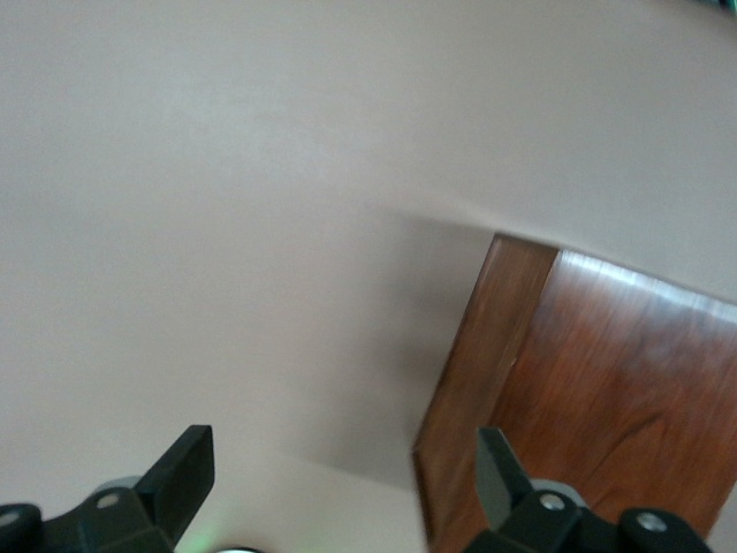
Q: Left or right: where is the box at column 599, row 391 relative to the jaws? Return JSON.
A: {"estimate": "right"}
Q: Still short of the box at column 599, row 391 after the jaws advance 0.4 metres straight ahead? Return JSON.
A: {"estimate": false}
